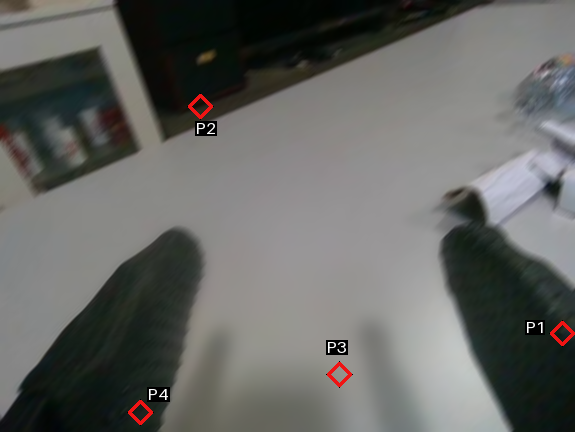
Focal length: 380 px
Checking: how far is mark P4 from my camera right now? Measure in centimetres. 6.4
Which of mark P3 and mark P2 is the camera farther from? mark P2
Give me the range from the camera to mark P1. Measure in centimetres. 5.7
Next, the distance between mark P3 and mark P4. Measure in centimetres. 13.5
